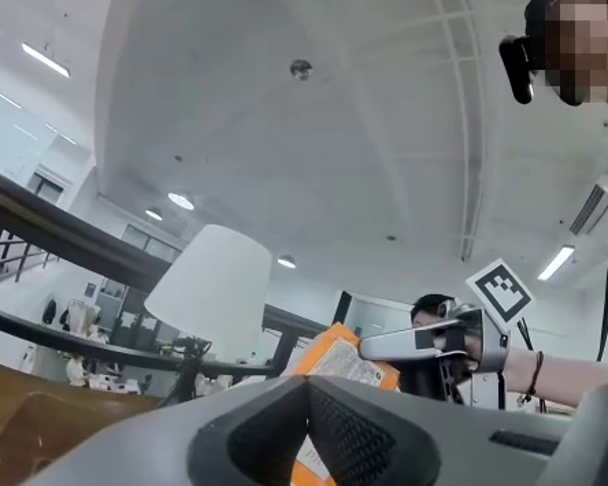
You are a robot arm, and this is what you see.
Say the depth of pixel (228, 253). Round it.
approx. 1 foot
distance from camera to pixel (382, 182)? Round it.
approx. 10 feet
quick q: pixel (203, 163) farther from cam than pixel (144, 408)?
yes
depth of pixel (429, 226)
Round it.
approx. 12 feet
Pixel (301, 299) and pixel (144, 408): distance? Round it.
approx. 18 feet
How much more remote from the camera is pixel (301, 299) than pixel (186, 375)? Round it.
approx. 18 feet
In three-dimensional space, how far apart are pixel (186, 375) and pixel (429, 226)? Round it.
approx. 14 feet
